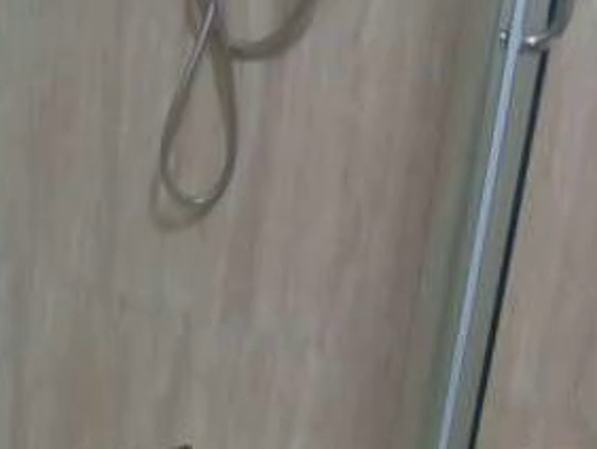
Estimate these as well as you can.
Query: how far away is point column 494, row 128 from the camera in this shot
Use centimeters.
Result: 67.0
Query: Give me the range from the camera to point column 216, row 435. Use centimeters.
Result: 118.1
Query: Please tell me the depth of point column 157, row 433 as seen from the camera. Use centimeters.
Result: 119.4
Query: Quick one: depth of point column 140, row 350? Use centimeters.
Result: 118.6
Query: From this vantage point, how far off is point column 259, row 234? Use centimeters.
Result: 114.3
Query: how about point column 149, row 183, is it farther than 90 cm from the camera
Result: Yes
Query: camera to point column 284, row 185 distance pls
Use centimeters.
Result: 113.1
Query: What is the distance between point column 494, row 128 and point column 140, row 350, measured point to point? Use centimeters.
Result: 73.0
